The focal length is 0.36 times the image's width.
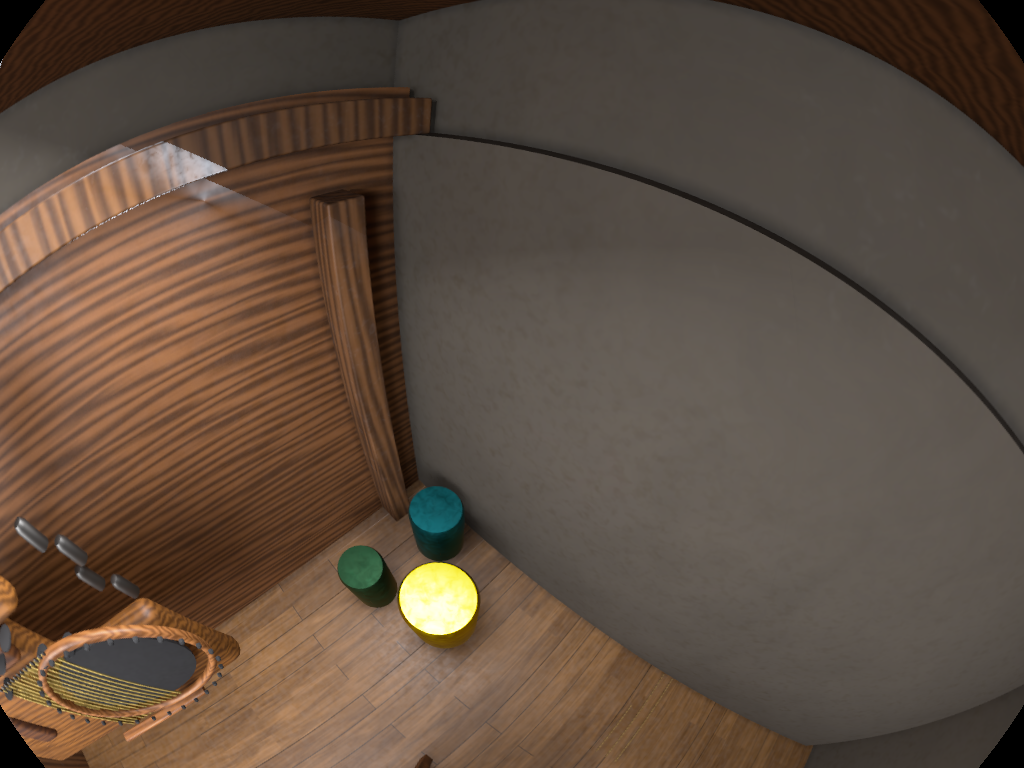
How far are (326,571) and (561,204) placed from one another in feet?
8.654

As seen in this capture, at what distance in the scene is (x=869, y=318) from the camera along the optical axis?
499mm

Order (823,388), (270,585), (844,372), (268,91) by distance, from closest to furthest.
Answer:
(844,372) < (823,388) < (268,91) < (270,585)

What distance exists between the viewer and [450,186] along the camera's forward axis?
112.8cm

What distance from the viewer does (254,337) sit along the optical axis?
3.890 feet

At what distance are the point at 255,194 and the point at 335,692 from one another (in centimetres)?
266.6

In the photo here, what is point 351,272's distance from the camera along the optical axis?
4.028 ft

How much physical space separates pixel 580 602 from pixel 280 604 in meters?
2.069

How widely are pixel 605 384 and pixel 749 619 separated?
1.245 metres

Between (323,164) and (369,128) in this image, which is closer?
(369,128)

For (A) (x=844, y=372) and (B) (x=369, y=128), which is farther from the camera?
(B) (x=369, y=128)

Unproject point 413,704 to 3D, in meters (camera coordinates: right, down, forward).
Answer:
(-0.606, 1.971, 1.569)

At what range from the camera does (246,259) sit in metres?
1.004

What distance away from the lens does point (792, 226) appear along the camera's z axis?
2.050ft

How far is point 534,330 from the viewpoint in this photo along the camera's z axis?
1.205 meters

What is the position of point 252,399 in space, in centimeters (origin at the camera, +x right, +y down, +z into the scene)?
(-112.5, 6.7, 130.2)

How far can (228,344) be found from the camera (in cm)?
110.0

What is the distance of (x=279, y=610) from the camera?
1.824 m

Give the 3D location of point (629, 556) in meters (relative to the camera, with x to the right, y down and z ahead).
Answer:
(0.525, 0.771, 1.446)

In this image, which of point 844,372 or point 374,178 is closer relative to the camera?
point 844,372

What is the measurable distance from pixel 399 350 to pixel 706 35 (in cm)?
190.2

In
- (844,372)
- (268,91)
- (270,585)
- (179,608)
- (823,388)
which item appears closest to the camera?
(844,372)

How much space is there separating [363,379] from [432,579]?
1088mm
